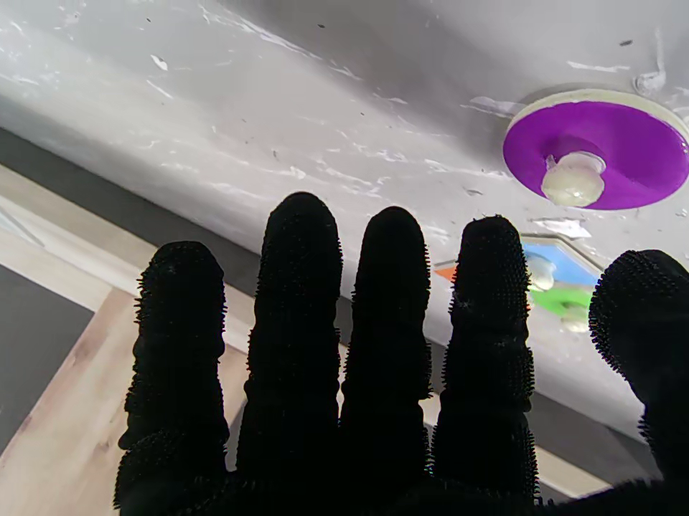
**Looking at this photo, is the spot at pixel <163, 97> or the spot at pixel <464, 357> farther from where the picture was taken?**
The spot at pixel <163, 97>.

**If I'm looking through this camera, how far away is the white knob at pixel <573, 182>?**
3.7 inches.

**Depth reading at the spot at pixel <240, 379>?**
18.9 inches.

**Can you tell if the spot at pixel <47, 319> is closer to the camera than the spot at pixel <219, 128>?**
No.

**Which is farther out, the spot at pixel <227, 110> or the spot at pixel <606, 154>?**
The spot at pixel <227, 110>.

